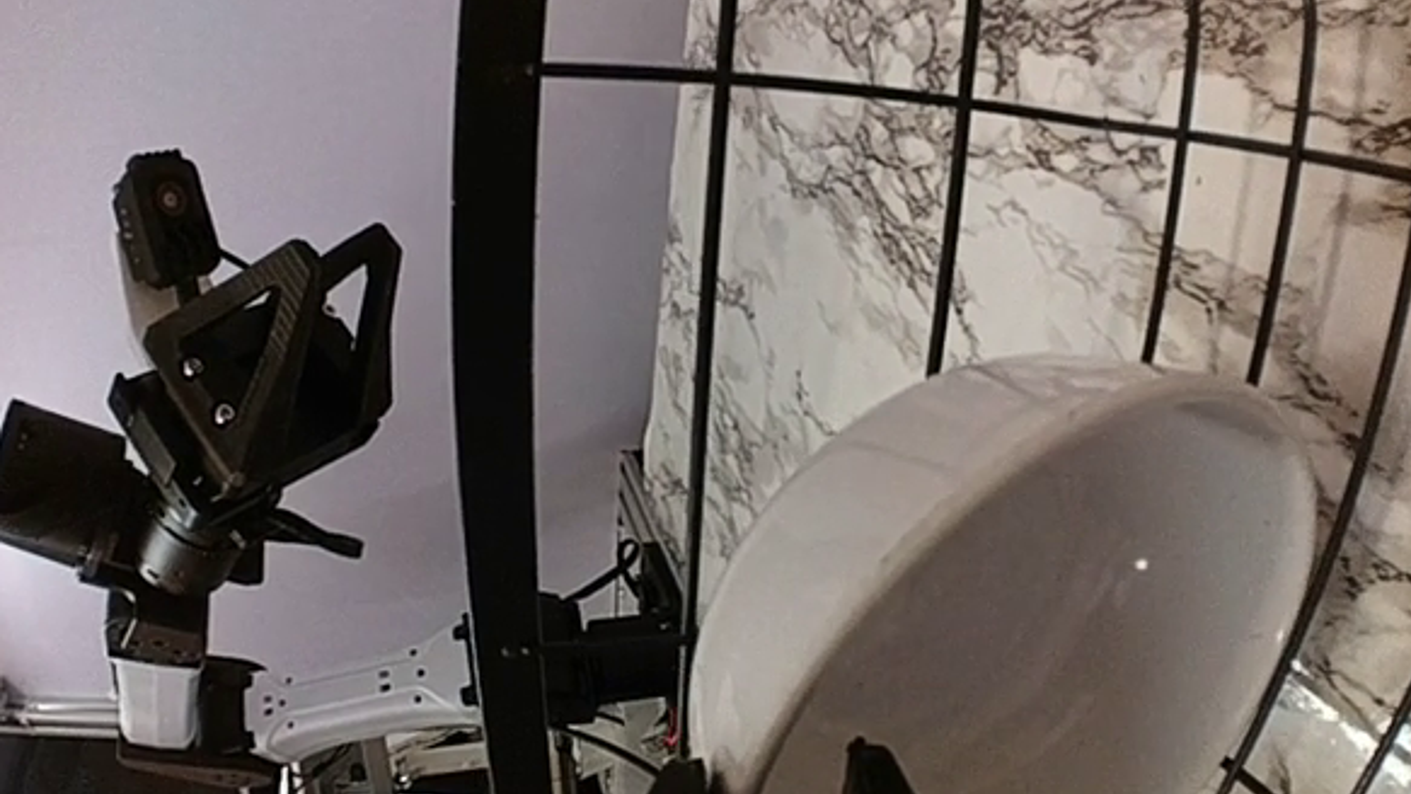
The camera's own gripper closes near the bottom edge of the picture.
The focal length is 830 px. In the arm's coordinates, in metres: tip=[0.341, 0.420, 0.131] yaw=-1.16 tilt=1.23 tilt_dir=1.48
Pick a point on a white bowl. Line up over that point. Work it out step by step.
White bowl: at (1029, 582)
Where the gripper would land: (1257, 644)
Gap right in the image ≈ -0.022 m
Gap up in the image ≈ 0.014 m
Image right, in the arm's axes = (cos(yaw), sin(yaw)) = (cos(-1.16), sin(-1.16)) = (0.399, -0.917)
Image up, in the arm's axes = (-sin(yaw), cos(yaw)) = (0.917, 0.399)
Move = gap right · image right + gap up · image up = -0.022 · (0.399, -0.917) + 0.014 · (0.917, 0.399) = (0.004, 0.026) m
New position = tip + move = (0.341, 0.420) + (0.004, 0.026) = (0.345, 0.446) m
Distance to move = √(0.004² + 0.026²) = 0.026 m
Lined up already (within 0.02 m)? 0.026 ≥ 0.02, so no
